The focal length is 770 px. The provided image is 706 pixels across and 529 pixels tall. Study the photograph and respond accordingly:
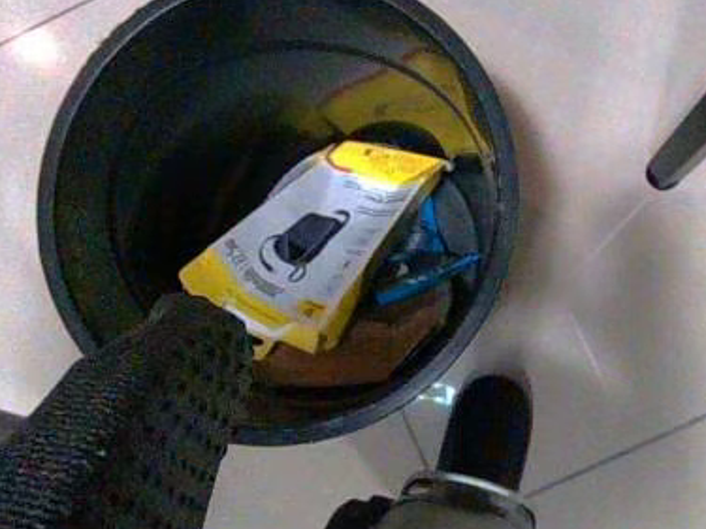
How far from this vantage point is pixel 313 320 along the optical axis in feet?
1.650

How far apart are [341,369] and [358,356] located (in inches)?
0.57

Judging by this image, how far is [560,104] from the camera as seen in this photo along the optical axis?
2.021 feet

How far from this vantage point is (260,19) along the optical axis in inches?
18.36

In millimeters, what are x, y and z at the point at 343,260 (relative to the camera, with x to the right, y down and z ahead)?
(-5, -2, 536)

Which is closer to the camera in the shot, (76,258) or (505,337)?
(76,258)

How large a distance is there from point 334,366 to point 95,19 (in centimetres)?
42.3

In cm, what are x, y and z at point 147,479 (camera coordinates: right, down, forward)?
(-2.0, 2.1, 7.6)

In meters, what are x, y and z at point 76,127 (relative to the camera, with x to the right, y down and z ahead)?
(-0.152, -0.076, 0.440)

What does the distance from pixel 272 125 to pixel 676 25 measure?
0.341 m

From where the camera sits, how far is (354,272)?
1.731 ft

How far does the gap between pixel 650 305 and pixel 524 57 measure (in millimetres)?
233

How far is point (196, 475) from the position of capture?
0.088m

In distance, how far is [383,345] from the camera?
1.651 ft

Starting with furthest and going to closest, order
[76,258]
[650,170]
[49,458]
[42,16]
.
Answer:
[42,16] > [650,170] > [76,258] > [49,458]

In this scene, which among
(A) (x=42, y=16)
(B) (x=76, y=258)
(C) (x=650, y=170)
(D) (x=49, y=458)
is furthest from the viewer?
(A) (x=42, y=16)

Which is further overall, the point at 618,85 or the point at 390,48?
the point at 618,85

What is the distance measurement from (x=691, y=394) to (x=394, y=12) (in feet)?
1.262

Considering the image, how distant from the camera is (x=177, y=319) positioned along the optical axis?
0.093 meters

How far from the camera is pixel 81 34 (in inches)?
28.32

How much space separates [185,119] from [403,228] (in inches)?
6.83

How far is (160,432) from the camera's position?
7.9 cm

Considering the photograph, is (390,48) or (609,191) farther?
(609,191)
